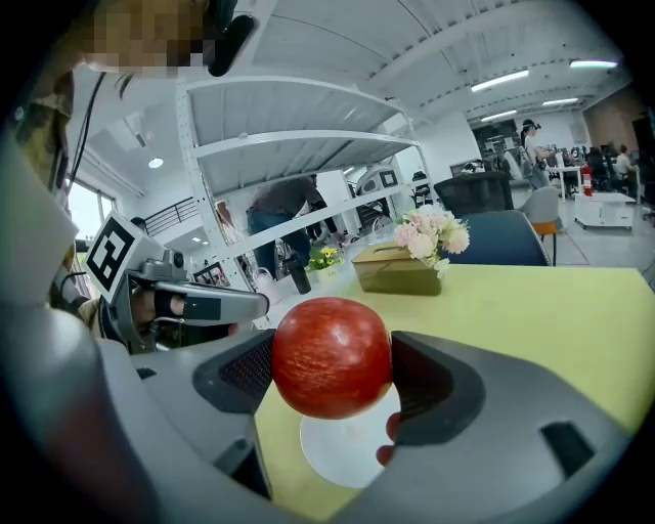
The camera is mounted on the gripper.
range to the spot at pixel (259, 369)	64 millimetres
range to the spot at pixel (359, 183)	1344 millimetres
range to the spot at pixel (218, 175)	664 millimetres
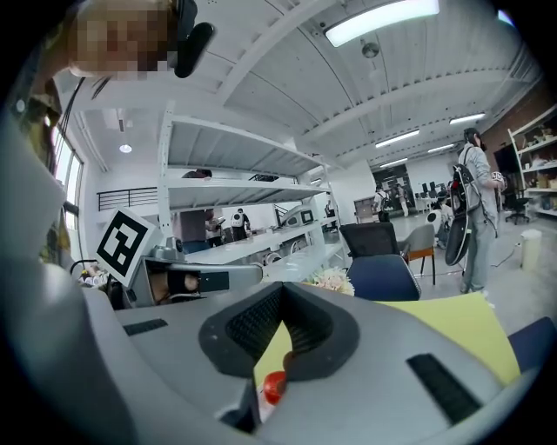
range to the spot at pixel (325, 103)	1782 millimetres
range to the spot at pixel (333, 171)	5209 millimetres
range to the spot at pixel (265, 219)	4588 millimetres
